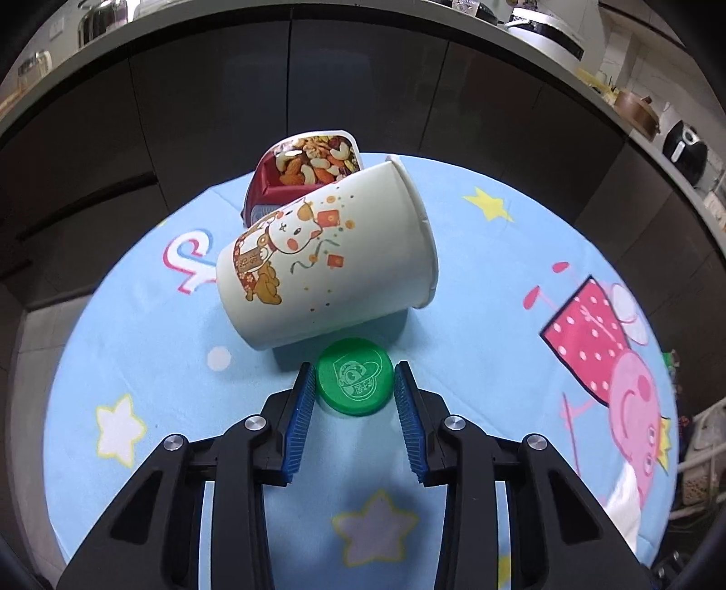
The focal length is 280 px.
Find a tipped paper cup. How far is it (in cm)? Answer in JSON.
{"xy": [327, 254], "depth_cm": 9.2}
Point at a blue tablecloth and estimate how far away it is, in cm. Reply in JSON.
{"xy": [136, 345], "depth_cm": 12.1}
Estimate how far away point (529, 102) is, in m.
0.518
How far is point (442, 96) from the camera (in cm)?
50.8
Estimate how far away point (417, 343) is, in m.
0.146
